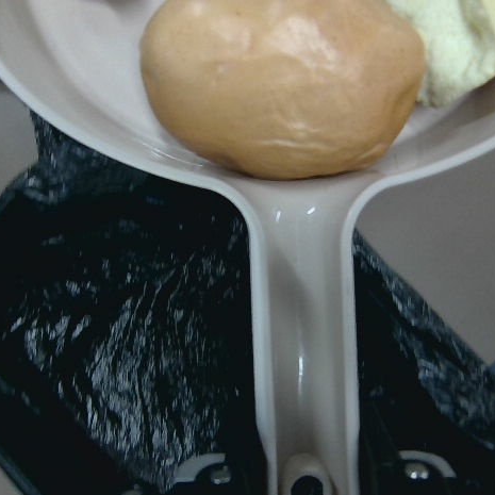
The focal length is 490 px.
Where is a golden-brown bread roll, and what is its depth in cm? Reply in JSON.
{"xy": [279, 89], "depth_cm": 17.8}
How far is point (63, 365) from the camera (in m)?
0.332
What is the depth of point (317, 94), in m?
0.178
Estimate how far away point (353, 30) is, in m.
0.181
